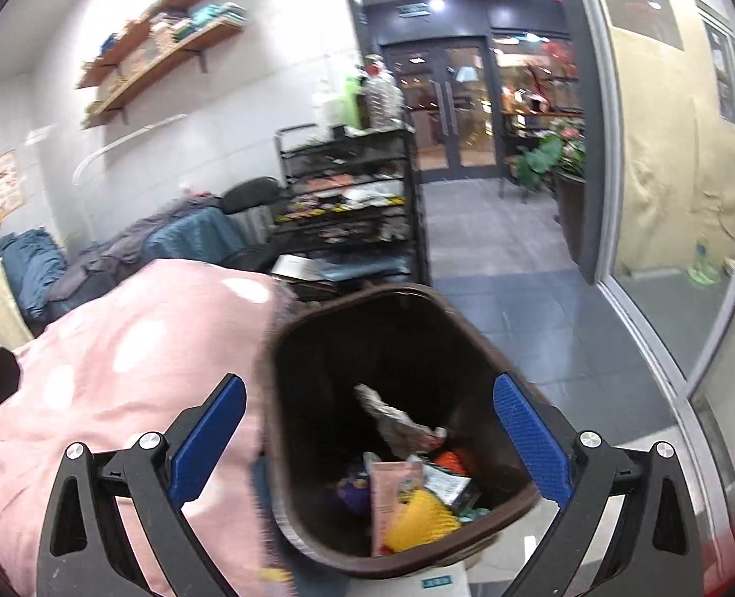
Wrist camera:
What's the distance from my viewpoint to pixel <215, 484>? Round it.
Answer: 15 centimetres
Out of pixel <567, 313> and pixel <266, 69>, which one is the farther away?
Answer: pixel <567, 313>
how far is it pixel <505, 276> to pixel <567, 313>
Round it.
Answer: 46 centimetres
